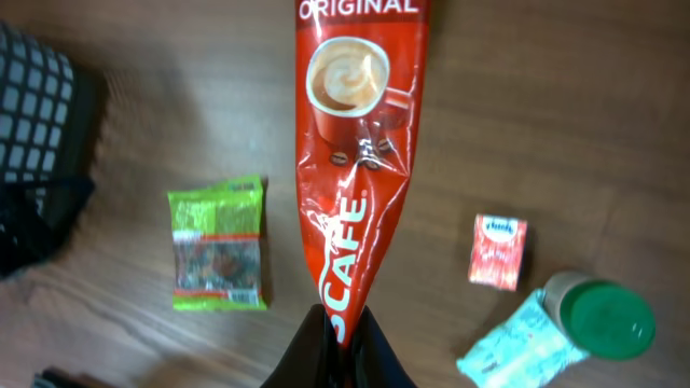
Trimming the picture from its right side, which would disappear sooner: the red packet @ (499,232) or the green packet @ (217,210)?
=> the red packet
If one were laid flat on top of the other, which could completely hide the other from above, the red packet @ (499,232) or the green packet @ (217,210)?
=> the green packet
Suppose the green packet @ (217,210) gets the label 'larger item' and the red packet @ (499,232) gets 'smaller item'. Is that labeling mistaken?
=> no
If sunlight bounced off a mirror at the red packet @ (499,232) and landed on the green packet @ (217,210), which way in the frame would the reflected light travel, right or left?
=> left
